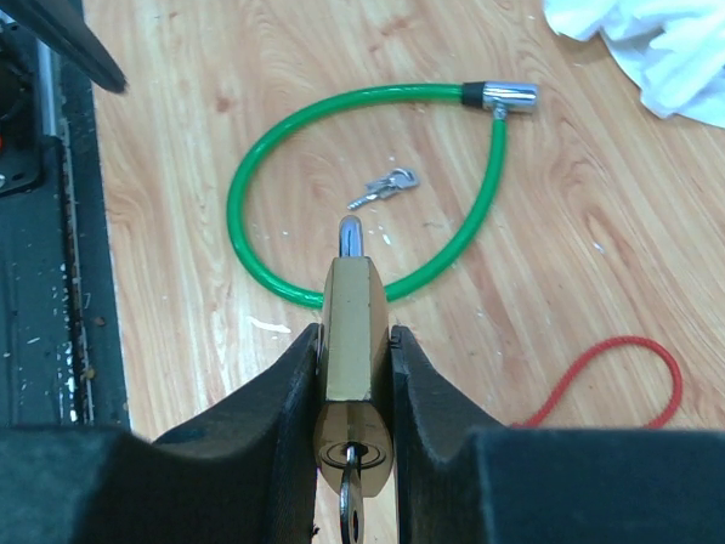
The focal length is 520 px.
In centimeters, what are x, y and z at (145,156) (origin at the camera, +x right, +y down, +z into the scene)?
(-18.6, -9.9, 45.3)

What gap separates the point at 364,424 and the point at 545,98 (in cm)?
40.2

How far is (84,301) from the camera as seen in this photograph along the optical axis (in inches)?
16.60

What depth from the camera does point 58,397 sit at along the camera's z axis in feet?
1.262

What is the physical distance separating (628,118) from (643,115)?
0.011 m

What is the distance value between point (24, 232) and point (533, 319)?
0.412 metres

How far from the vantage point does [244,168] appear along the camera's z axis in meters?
0.420

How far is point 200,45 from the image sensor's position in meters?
0.492

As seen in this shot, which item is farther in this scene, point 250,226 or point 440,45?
point 440,45

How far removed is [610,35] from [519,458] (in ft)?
1.514

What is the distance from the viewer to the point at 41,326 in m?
0.407

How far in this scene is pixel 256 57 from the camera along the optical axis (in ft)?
1.561

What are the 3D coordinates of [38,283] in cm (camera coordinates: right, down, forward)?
(-25.7, 0.9, 42.2)

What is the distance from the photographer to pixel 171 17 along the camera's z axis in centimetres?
51.1

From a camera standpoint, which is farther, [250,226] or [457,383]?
[250,226]

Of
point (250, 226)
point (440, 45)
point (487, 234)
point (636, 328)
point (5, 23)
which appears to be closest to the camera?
point (636, 328)

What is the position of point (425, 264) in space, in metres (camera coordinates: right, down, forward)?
(0.046, -0.006, 0.380)

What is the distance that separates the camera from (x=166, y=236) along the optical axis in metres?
0.420

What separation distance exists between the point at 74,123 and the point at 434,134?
1.094ft

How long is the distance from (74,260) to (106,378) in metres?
0.106

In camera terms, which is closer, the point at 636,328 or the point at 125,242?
the point at 636,328

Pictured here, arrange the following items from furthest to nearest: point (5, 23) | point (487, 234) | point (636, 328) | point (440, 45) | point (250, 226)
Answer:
point (5, 23), point (440, 45), point (250, 226), point (487, 234), point (636, 328)

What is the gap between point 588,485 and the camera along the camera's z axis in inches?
1.22
